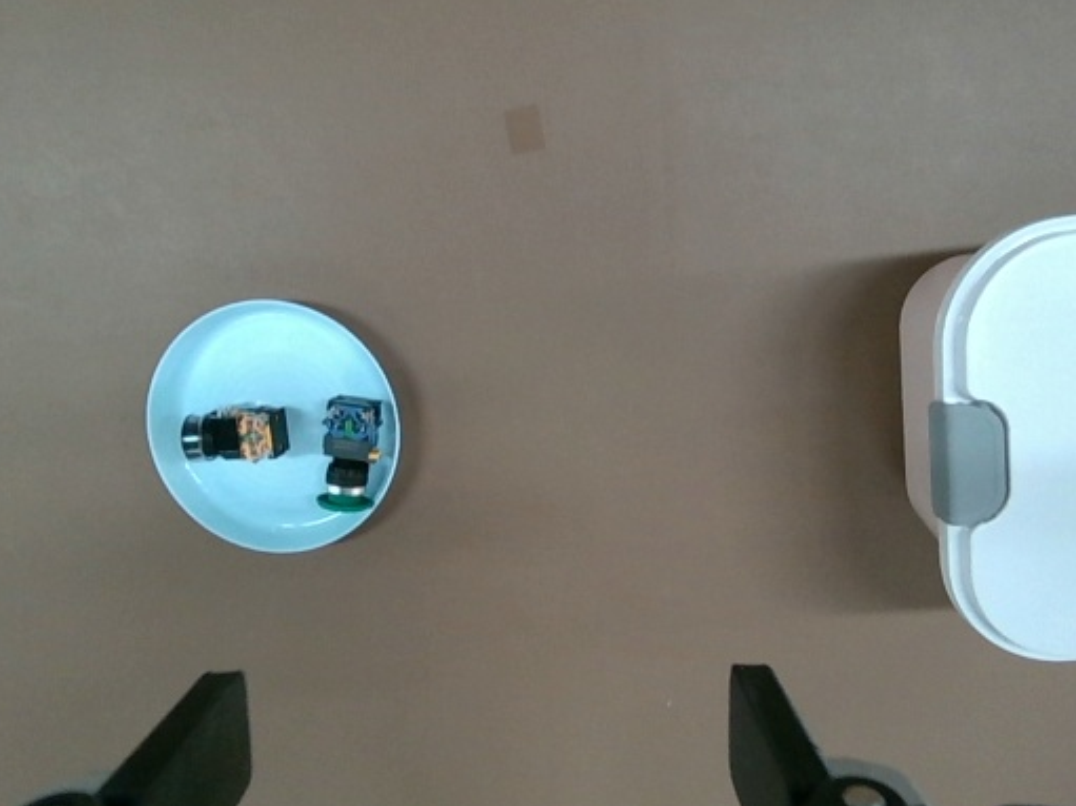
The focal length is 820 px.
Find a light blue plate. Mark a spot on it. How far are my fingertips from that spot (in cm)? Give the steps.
Where the fingertips would meet: pixel (494, 683), depth ≈ 16.4 cm
Light blue plate: pixel (260, 350), depth ≈ 58.5 cm
Forward = object depth - fingertip depth = 58.5 - 16.4 = 42.1 cm
Right of the fingertips ≈ -19.5 cm
Down from the fingertips ≈ -8.0 cm
Straight-line distance = √(forward² + right² + down²) = √(42.1² + (-19.5)² + (-8.0)²) = 47.1 cm
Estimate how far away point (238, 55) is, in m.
0.556
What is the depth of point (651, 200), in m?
0.555
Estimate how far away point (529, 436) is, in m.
0.588
